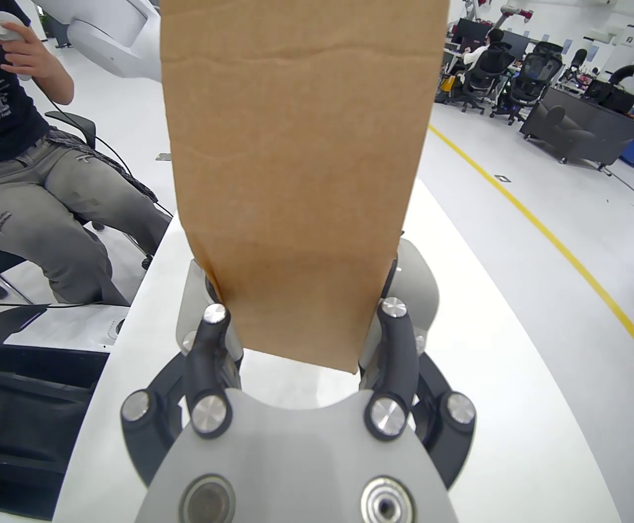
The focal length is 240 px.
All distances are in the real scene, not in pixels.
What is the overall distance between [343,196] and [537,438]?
0.399 m

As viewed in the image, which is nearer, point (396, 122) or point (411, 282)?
point (396, 122)

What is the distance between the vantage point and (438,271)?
0.409 meters

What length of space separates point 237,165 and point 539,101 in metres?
4.410

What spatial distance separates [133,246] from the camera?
1.205 m

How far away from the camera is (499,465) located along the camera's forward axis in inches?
9.17

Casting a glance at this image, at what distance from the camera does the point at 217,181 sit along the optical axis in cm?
7.5

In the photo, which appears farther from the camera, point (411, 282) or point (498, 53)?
point (498, 53)

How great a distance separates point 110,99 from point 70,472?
372.9cm

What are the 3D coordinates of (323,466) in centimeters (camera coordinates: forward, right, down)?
(5.2, 0.5, 4.8)

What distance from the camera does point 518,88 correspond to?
10.481ft

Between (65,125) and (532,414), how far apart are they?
1384 millimetres

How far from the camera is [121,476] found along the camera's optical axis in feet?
0.743

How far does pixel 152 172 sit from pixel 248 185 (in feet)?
6.604

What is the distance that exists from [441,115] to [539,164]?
144.3cm

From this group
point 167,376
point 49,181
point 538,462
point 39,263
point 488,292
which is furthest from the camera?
point 49,181

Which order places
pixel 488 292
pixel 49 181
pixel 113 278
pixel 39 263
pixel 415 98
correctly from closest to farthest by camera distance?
pixel 415 98, pixel 488 292, pixel 39 263, pixel 49 181, pixel 113 278

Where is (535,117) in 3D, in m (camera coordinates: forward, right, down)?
(2.697, 2.986, -1.748)

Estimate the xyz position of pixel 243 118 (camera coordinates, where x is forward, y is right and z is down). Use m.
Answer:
(0.067, -0.017, -0.039)

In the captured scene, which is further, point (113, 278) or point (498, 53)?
point (498, 53)

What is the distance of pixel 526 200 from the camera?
6.060 feet

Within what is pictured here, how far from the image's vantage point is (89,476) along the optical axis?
22.3cm

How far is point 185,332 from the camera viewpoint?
0.288 feet
